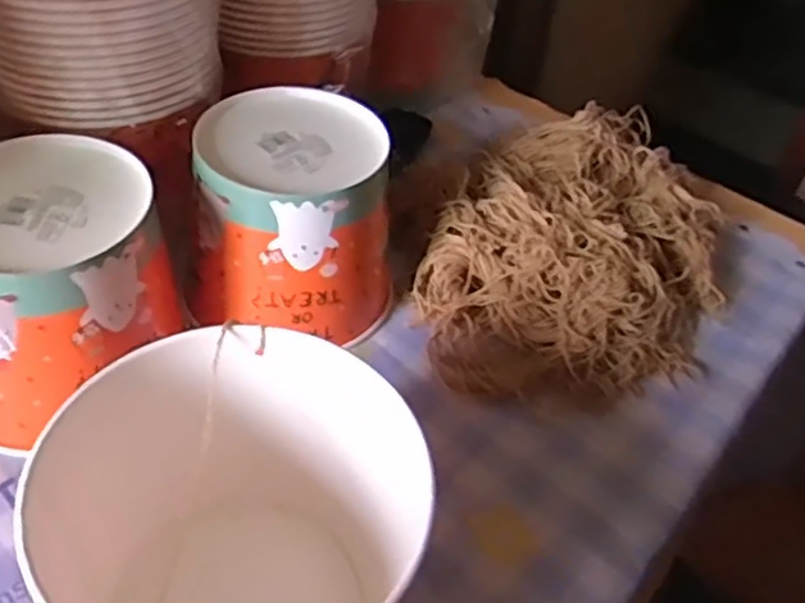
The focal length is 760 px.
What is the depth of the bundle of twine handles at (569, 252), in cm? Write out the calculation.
Edge pixels: (411, 296), (725, 296)
True size ≈ 25.1 cm
Apparent size = 725 − 411 = 314 px
Depth = focal length × true size / apparent size = 760 × 25.1 / 314 = 60.8 cm
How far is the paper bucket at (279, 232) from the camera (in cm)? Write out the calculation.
Edge pixels: (291, 86), (291, 329)
True size ≈ 17.4 cm
Apparent size = 329 − 86 = 243 px
Depth = focal length × true size / apparent size = 760 × 17.4 / 243 = 54.4 cm
